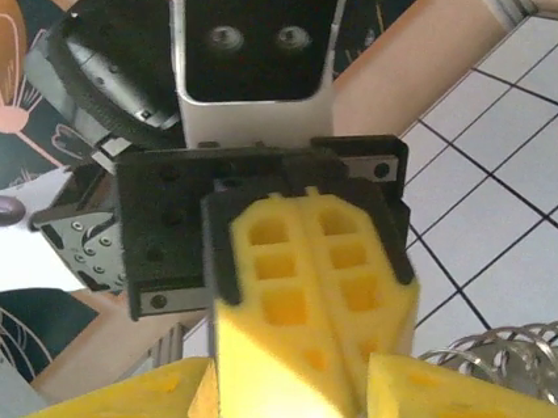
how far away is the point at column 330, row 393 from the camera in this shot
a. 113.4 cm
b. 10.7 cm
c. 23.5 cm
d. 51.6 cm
b
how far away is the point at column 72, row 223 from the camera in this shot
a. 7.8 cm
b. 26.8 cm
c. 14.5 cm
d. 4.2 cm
b
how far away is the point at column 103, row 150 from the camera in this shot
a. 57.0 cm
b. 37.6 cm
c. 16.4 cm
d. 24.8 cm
d
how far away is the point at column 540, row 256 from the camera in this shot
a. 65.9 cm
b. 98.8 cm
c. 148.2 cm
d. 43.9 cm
d
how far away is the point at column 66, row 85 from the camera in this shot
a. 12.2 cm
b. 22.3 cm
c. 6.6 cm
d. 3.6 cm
b
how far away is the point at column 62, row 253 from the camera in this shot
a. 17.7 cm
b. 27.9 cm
b
